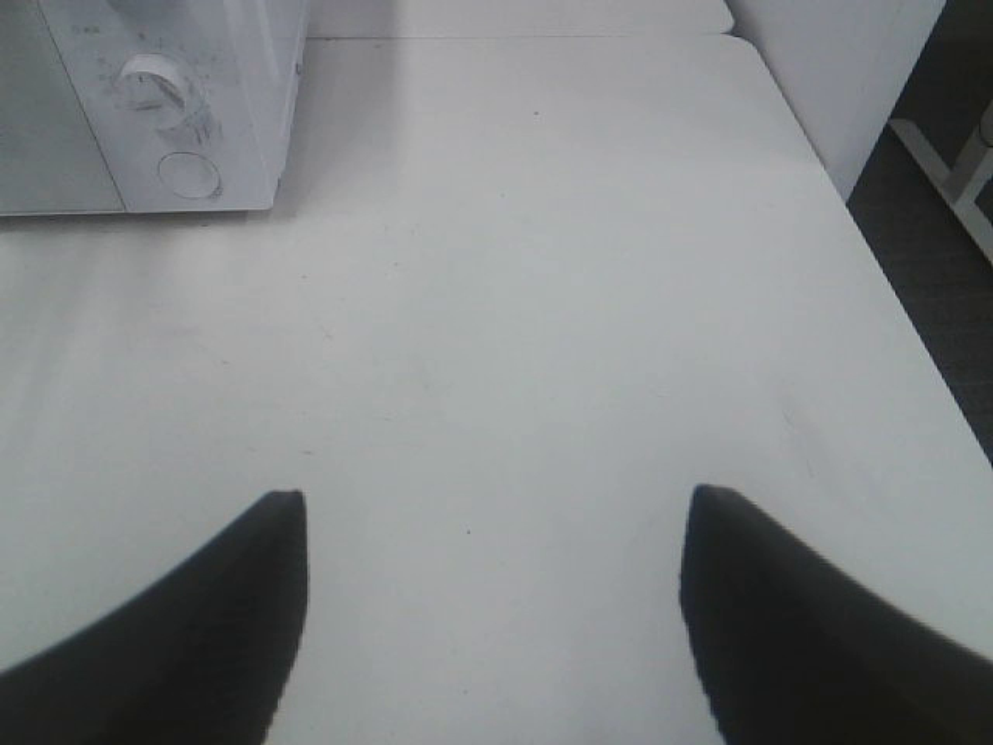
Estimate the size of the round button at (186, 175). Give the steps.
Physical size ≈ 3.6 cm
Endpoints: (159, 175), (219, 175)
Size in pixels = 219 - 159 = 60 px
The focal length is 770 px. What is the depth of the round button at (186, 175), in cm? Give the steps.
Depth = focal length · physical size / size in pixels = 770 · 3.6 / 60 = 46.2 cm
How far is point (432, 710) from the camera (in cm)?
33.3
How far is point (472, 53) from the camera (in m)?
0.672
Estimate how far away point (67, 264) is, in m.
0.495
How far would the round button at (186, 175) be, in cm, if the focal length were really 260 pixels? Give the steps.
Depth = focal length · physical size / size in pixels = 260 · 3.6 / 60 = 15.6 cm
